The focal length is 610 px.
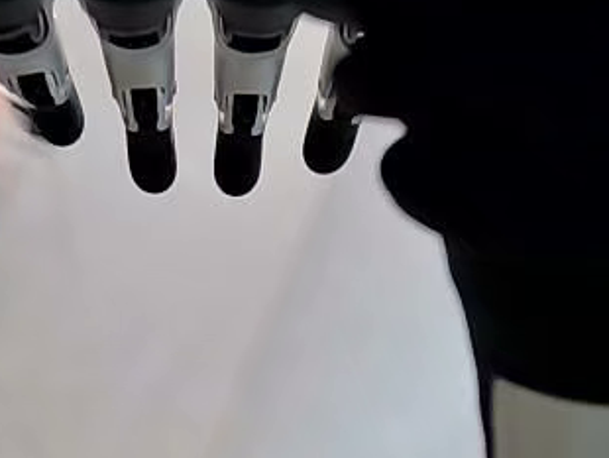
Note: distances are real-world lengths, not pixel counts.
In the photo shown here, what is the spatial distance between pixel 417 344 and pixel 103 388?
1.696 feet

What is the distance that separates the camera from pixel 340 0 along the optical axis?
71mm

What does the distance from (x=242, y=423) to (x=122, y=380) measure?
0.282 meters

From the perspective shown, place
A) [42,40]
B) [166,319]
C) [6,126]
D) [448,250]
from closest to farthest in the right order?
[448,250] → [42,40] → [6,126] → [166,319]

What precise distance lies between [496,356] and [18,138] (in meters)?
0.829

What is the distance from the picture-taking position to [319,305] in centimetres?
118.8

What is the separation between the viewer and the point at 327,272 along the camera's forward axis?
121.3 centimetres

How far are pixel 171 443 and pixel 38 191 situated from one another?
0.498m

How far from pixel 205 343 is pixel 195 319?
5.3 centimetres

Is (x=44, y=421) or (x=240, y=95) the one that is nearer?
(x=240, y=95)

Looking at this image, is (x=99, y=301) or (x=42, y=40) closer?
(x=42, y=40)

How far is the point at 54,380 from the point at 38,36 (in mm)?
857

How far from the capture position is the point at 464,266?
0.271 ft

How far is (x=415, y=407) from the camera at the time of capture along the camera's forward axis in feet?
3.148

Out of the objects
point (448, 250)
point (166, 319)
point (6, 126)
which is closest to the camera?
point (448, 250)

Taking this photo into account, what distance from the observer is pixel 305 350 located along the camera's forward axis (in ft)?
3.789

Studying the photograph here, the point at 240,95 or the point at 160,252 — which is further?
the point at 160,252

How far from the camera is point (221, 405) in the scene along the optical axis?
1086 millimetres

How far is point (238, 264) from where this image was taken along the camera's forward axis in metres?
1.066

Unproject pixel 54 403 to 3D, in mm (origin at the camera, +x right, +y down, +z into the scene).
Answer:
(-388, 268, 880)

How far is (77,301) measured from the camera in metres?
0.882

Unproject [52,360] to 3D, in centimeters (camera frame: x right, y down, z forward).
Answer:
(-38.3, 19.6, 86.8)

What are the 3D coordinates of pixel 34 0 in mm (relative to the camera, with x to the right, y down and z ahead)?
(-49, -41, 112)
